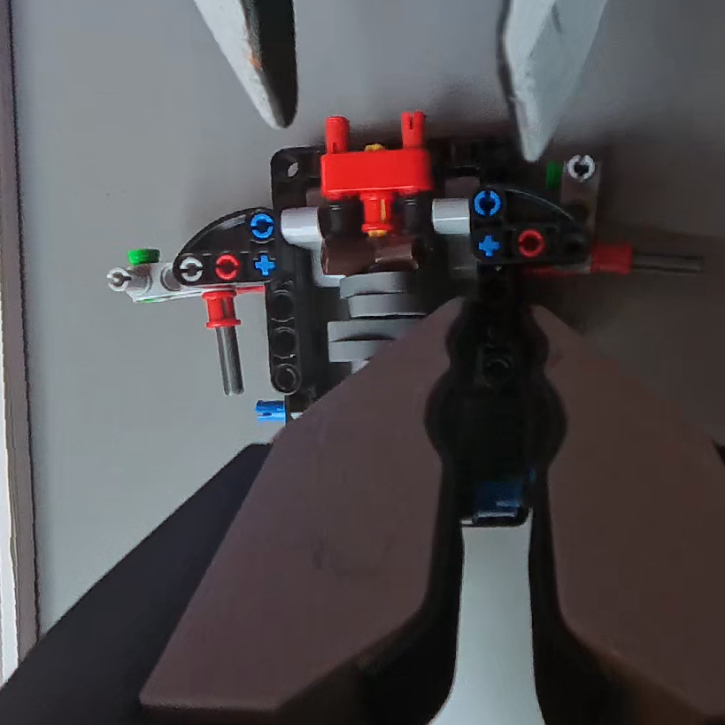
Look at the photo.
Prompt: Next: the surface at (724, 570) or the red block at (375, 173), which is closer to the camera?
Response: the surface at (724, 570)

Prompt: Can you tell how far the surface at (2, 185) is from the camera? No need to be exact.
Response: 0.21 meters

Prompt: What is the direct line distance between the surface at (245, 512) and the red block at (375, 173)? No need to be exact.
Response: 0.08 meters

